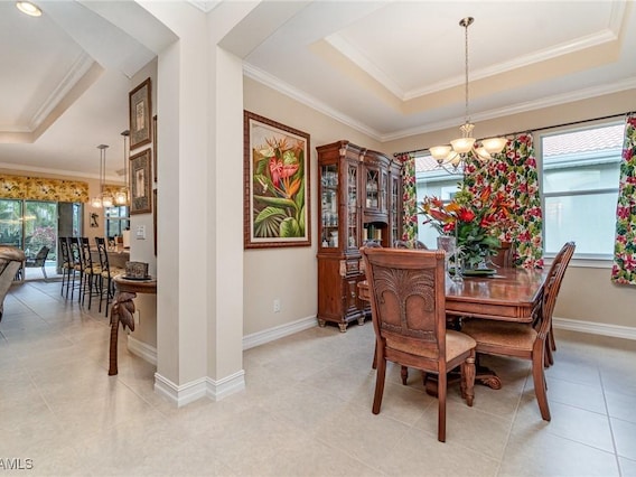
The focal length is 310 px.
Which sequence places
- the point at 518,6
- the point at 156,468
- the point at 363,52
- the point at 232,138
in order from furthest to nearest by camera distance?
the point at 363,52 → the point at 518,6 → the point at 232,138 → the point at 156,468

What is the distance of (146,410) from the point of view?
1.93 m

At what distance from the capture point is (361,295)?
2257mm

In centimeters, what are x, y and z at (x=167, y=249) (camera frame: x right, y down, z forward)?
(-101, 7, 208)

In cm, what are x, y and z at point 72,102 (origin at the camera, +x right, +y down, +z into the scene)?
(-304, -168, 383)

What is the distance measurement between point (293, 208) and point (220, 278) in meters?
1.61

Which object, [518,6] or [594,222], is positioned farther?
[594,222]

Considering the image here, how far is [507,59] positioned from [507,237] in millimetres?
2009

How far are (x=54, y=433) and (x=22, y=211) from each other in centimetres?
774

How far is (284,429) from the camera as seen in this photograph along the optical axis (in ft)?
5.75

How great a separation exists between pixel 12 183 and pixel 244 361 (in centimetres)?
761

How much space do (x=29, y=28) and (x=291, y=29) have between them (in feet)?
7.93

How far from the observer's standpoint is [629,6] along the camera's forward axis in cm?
241

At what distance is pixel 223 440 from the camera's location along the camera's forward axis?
165cm

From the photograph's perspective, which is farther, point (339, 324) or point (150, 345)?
point (339, 324)

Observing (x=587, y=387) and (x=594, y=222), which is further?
(x=594, y=222)

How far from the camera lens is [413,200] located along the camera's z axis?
4.67m

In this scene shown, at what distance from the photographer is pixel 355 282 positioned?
147 inches

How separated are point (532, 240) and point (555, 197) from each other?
0.63 metres

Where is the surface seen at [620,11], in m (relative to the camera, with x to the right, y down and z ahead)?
(2.50, -1.87, 2.63)

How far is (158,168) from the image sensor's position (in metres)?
2.16

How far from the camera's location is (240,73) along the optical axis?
7.28 ft

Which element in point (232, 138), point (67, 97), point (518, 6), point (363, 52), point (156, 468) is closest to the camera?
point (156, 468)
